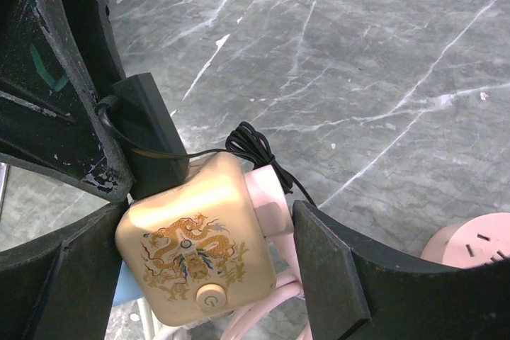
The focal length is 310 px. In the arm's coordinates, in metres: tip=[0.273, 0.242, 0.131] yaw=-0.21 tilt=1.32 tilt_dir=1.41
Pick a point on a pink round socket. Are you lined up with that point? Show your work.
Pink round socket: pixel (472, 244)
Spot straight below the gripper: (213, 207)
Error right in the picture ≈ 0.146 m
Error up in the picture ≈ -0.009 m
Picture right, in the arm's axes = (cos(yaw), sin(yaw)) = (cos(-0.21), sin(-0.21)) = (0.978, -0.208)
Picture up, in the arm's axes = (-sin(yaw), cos(yaw)) = (0.208, 0.978)
Move = error right × picture right + error up × picture up = 0.146 × (0.978, -0.208) + (-0.009) × (0.208, 0.978) = (0.141, -0.039) m
Goal = tip + move = (0.273, 0.242) + (0.141, -0.039) = (0.414, 0.203) m
Length of the move = √(0.141² + (-0.039)²) = 0.146 m
Lined up (within 0.02 m)? 0.146 ≥ 0.02, so no
